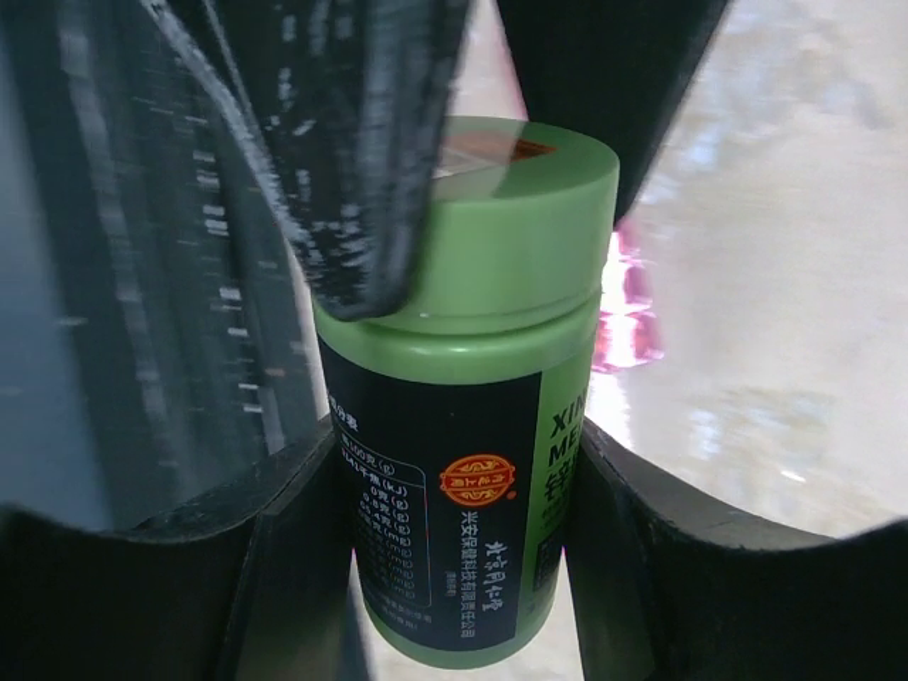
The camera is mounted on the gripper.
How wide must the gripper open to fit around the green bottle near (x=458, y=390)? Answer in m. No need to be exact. About 0.04 m across.
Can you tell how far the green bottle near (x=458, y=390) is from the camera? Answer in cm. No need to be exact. It's roughly 8 cm from the lens.
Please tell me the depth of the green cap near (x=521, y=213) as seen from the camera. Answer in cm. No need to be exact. Around 7 cm.
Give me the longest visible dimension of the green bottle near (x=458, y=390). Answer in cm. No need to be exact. Around 11 cm long.
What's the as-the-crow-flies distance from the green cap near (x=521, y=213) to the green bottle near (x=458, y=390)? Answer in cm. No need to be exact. Roughly 3 cm in a straight line.
